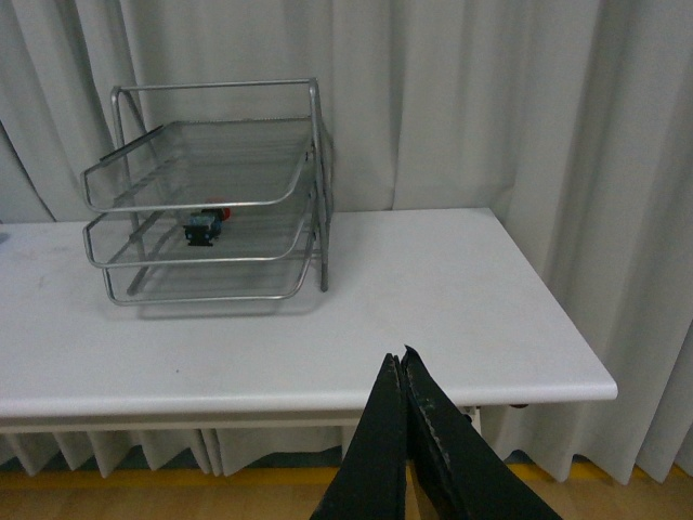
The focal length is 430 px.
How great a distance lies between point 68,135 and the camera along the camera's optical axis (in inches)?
28.94

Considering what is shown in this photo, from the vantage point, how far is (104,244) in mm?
539

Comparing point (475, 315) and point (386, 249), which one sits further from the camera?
point (386, 249)

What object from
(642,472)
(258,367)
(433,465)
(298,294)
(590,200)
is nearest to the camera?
(433,465)

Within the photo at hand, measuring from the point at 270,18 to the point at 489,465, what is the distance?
735 mm

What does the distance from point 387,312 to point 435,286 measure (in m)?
0.09

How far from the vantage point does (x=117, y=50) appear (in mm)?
660

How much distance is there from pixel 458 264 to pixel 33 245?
29.15 inches

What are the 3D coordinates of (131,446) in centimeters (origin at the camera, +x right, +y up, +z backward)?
(-60.8, -51.2, -120.4)

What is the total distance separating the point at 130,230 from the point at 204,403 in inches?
12.04

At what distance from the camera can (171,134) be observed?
2.436 ft

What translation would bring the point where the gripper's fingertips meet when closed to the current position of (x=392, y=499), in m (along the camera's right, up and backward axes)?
(-0.002, -0.010, 0.040)

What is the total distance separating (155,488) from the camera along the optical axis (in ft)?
3.76

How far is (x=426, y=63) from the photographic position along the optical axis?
2.238ft

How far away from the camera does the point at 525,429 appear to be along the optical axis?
1.11 metres

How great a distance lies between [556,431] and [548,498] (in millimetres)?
198

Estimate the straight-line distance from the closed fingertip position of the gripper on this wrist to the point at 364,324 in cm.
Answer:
44.9

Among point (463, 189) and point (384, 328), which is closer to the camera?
point (384, 328)

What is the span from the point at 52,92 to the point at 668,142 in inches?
38.34

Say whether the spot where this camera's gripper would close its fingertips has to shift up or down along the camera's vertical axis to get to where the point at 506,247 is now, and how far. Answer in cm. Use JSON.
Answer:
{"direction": "up", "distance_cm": 5.2}

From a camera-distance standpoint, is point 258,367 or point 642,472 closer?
point 258,367

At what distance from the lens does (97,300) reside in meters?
0.61

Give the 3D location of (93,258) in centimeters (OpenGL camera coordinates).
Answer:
(-30.0, 0.8, -50.7)

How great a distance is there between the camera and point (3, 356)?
1.679 feet

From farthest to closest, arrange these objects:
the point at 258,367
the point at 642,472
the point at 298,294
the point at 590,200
the point at 642,472 → the point at 590,200 → the point at 298,294 → the point at 258,367

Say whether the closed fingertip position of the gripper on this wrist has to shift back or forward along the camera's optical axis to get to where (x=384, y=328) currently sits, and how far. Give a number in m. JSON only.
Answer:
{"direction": "forward", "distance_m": 0.438}

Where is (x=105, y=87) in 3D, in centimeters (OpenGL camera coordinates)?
(-38.6, 28.5, -68.3)
